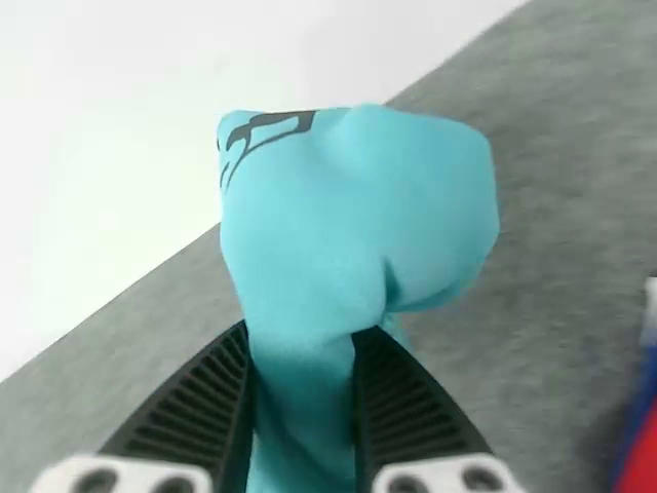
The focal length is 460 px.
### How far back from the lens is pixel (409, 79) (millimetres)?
Estimated at 420 millimetres.

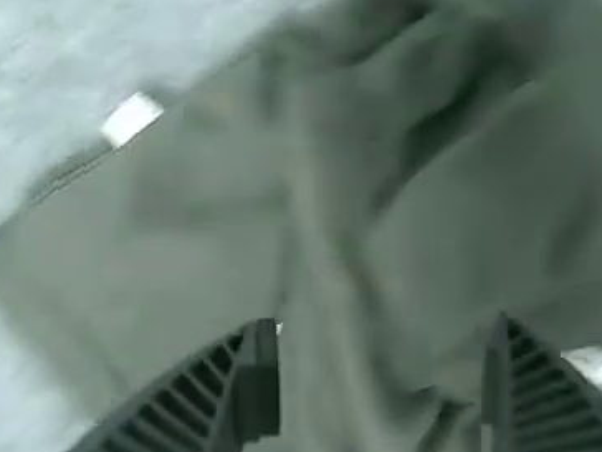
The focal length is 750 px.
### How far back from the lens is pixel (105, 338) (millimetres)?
Estimated at 275 millimetres.

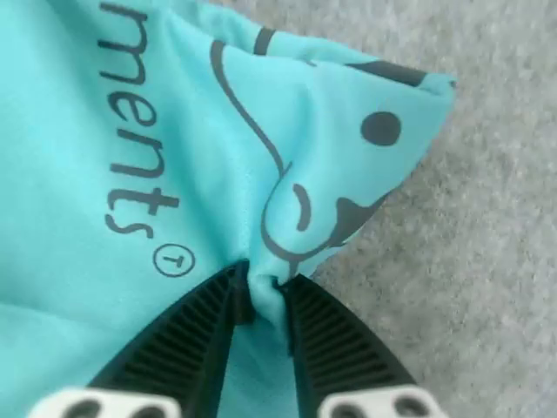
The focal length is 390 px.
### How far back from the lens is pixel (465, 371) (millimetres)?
Estimated at 175 millimetres.

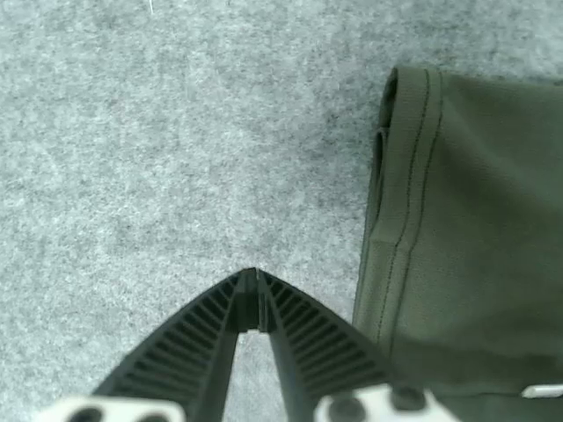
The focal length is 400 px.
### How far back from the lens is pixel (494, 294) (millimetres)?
Estimated at 186 millimetres.

